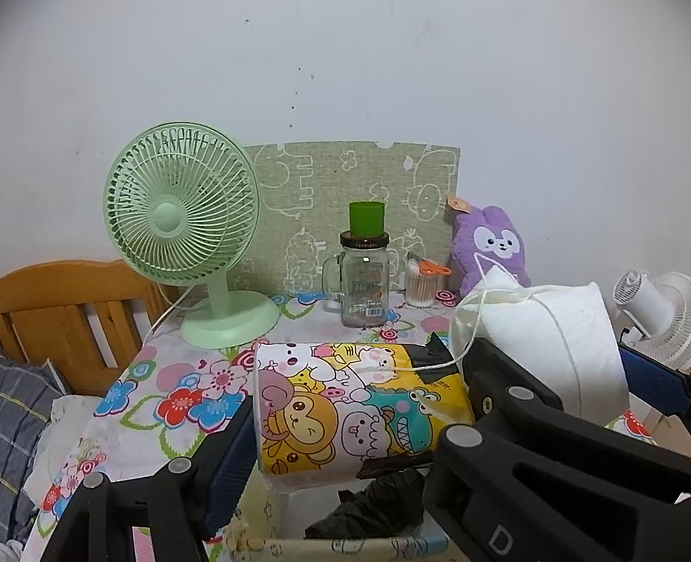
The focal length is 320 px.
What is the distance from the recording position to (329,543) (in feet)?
0.380

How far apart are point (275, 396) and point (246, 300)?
1.561 feet

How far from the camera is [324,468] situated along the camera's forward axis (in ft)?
0.258

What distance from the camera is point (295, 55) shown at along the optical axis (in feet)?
1.507

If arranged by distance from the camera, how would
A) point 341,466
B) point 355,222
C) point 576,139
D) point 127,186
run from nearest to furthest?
1. point 341,466
2. point 127,186
3. point 355,222
4. point 576,139

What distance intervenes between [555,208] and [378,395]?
0.668 m

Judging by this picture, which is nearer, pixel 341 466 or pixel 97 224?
pixel 341 466

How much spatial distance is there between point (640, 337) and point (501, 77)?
63.9 centimetres

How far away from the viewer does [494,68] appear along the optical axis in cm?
46.7

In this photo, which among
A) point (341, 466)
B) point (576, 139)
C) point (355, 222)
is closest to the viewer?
point (341, 466)

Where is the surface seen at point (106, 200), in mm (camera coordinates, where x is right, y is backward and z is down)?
(-306, -325, -112)

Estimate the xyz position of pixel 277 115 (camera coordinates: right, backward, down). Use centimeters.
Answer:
(-11.9, -50.2, -28.8)

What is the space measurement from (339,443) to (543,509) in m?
0.058

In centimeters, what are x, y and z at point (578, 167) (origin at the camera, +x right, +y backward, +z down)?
(49.1, -53.5, -26.0)

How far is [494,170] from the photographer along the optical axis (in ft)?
1.787

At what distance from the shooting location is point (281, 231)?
1.910 ft

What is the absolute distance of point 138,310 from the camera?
0.611 m

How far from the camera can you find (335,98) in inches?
19.50

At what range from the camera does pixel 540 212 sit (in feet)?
1.884

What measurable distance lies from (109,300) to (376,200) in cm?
59.5

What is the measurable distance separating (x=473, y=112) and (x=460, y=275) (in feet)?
1.017

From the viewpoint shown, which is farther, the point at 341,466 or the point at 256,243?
the point at 256,243
